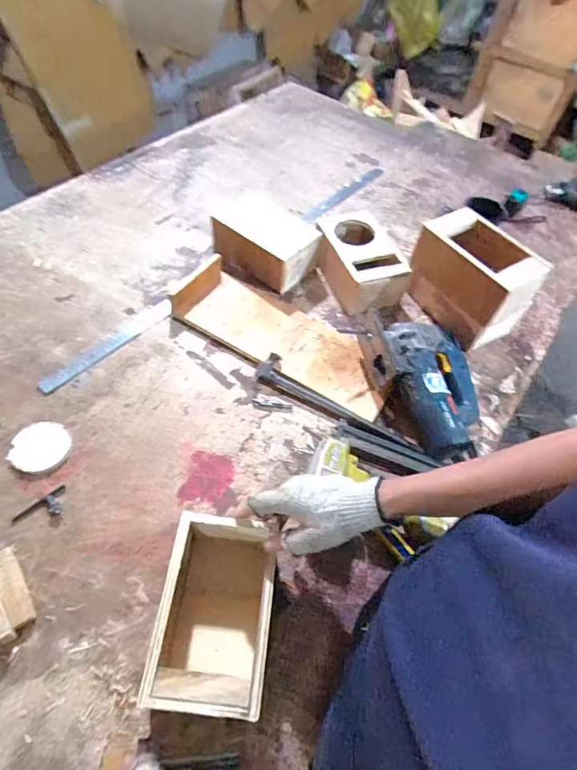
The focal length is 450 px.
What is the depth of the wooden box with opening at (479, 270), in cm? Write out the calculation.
Edges: (420, 228), (531, 304)
Actual size ≈ 24.4 cm
Size in the image = sqrt((531 - 420)^2 + (304 - 228)^2) = 135 px
Depth = focal length * actual size / size in the image = 450 * 24.4 / 135 = 81.3 cm
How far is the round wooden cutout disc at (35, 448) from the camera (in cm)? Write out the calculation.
Edges: (9, 448), (71, 448)
Actual size ≈ 9.1 cm
Size in the image = 71 - 9 = 62 px
Depth = focal length * actual size / size in the image = 450 * 9.1 / 62 = 66.0 cm
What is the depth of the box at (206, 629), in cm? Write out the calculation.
Edges: (220, 516), (198, 715)
Actual size ≈ 23.2 cm
Size in the image = sqrt((220 - 198)^2 + (715 - 516)^2) = 200 px
Depth = focal length * actual size / size in the image = 450 * 23.2 / 200 = 52.2 cm
